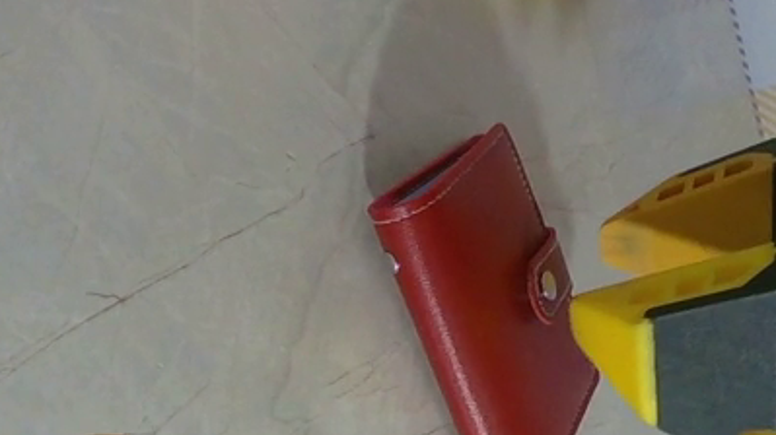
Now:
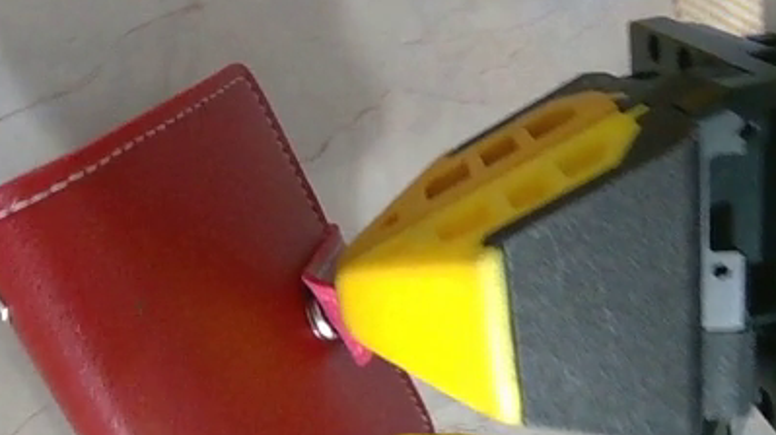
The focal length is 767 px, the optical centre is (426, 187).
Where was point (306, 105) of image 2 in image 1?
hidden
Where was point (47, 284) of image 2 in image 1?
moved
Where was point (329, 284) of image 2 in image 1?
moved
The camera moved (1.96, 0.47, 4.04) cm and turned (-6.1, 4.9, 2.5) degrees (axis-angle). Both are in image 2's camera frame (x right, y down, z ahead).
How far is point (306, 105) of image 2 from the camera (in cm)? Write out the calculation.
Match in image 1: hidden, so can't triangulate
Estimated depth ≈ 21.8 cm
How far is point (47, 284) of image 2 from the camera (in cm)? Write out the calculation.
Match in image 1: it moved, so can't triangulate
Estimated depth ≈ 11.6 cm
